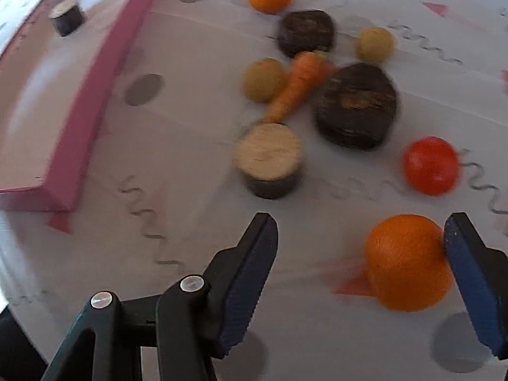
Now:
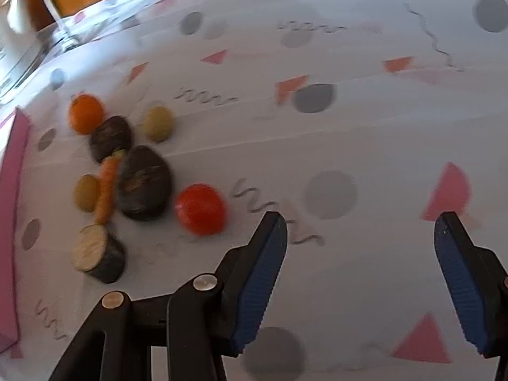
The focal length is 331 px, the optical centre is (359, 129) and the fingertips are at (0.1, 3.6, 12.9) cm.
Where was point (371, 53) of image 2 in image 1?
out of view
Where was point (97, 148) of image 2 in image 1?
[292, 36]
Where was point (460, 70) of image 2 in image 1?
out of view
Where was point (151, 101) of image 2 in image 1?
[355, 15]
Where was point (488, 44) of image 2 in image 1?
out of view
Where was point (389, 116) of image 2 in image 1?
out of view
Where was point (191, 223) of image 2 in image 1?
[420, 176]
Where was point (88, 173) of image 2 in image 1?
[272, 57]
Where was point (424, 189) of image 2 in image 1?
out of view
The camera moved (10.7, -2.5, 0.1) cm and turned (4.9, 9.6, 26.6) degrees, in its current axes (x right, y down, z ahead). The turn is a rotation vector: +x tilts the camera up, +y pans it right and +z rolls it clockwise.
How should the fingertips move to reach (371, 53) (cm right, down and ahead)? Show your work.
Same point in image 1: out of view, so can't triangulate
Depth ≈ 26.2 cm
Right of the camera = (x − centre x) × depth ÷ focal length = (371 − 359) × 26.2 ÷ 331 = 0.9 cm
Down from the camera = (y − centre y) × depth ÷ focal length = (53 − 129) × 26.2 ÷ 331 = -6.0 cm
Offset = (right, down, depth) − fingertips = (0.9, -6.0, 26.2) − (0.1, 3.6, 12.9) = (0.8, -9.6, 13.3) cm
Between the fingers? no
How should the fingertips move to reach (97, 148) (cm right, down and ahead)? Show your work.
Same point in image 1: (292, 36)
Lens distortion: too large to triangulate
Depth ≈ 19.8 cm
Right of the camera ≈ -20.3 cm
Down from the camera ≈ 1.5 cm
Offset = (right, down, depth) − fingertips = (-20.3, 1.5, 19.8) − (0.1, 3.6, 12.9) = (-20.4, -2.1, 6.9) cm
Between the fingers? no
